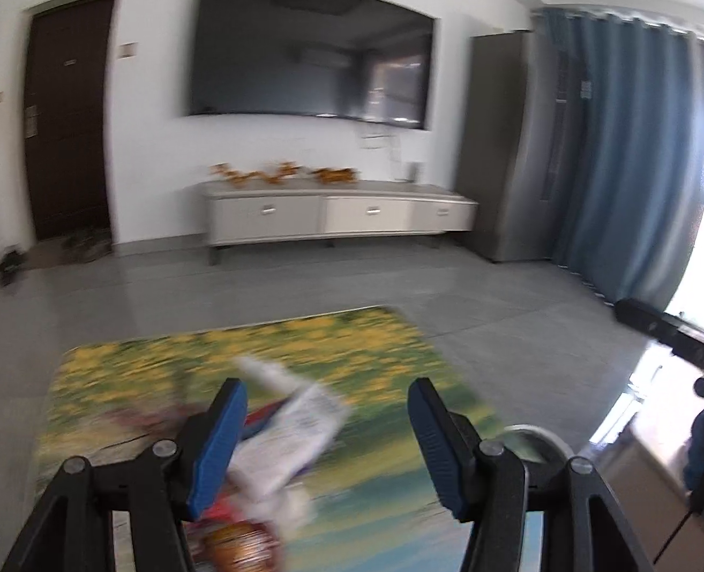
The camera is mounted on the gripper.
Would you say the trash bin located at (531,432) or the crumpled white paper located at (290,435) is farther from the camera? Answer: The trash bin.
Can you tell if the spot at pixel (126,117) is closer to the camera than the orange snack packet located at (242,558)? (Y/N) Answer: N.
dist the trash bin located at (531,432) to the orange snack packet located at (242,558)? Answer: Approx. 66.1 centimeters.
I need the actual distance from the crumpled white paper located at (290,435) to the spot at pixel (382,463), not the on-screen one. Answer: Approx. 11.3 centimeters.
